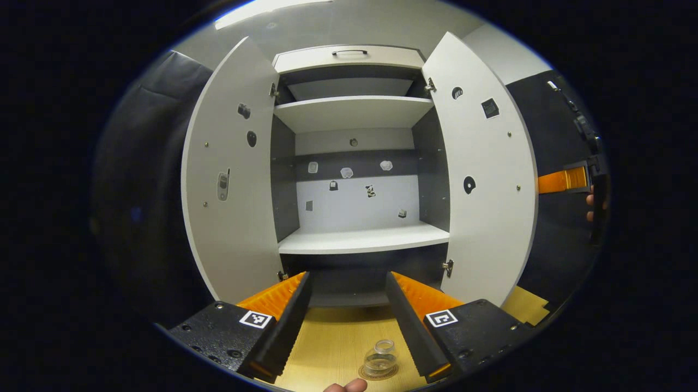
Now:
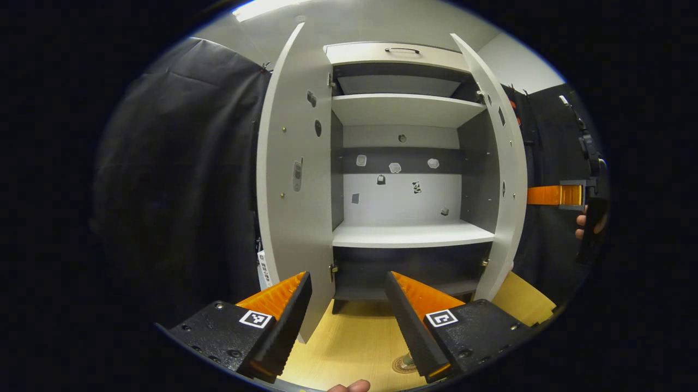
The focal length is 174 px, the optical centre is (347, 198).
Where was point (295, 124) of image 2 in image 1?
[221, 138]
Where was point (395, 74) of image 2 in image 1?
[343, 77]
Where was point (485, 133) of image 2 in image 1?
[435, 130]
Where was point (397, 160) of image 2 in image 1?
[348, 165]
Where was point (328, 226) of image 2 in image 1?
[270, 234]
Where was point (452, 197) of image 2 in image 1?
[409, 199]
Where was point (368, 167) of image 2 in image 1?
[320, 173]
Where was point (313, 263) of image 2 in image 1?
[257, 271]
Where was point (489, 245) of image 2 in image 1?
[446, 246]
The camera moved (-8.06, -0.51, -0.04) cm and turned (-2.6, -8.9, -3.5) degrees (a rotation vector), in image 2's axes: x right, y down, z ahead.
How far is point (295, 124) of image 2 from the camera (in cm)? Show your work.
Same point in image 1: (221, 138)
Lens distortion: too large to triangulate
Depth by eye ≈ 23.2 cm
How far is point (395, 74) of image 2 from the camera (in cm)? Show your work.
Same point in image 1: (343, 77)
Lens distortion: too large to triangulate
Depth by eye ≈ 45.8 cm
